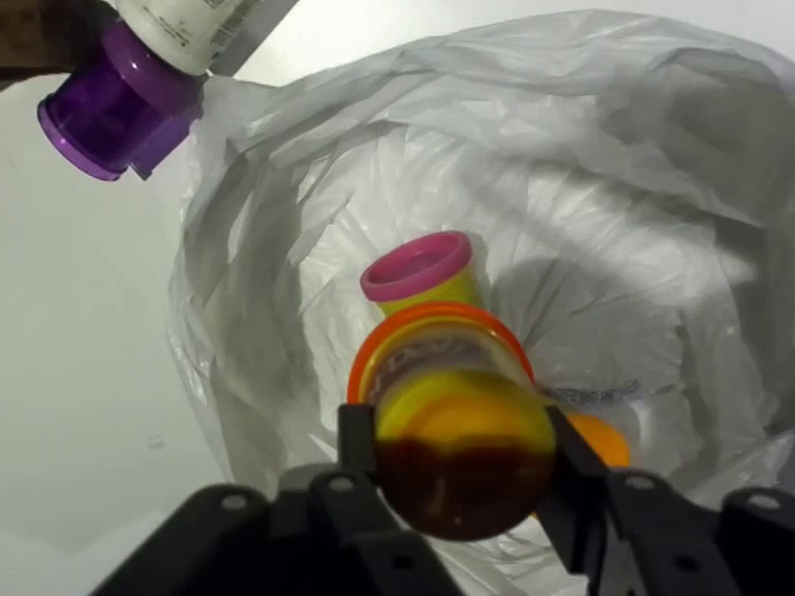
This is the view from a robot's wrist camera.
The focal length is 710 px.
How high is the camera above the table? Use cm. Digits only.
33.3
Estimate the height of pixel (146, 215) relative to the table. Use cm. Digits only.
0.0
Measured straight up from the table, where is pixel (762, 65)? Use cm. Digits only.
6.3
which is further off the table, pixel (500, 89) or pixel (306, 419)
pixel (500, 89)
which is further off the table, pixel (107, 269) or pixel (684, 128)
pixel (684, 128)
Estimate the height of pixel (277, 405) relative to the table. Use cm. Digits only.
2.4
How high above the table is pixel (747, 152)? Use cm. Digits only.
3.6
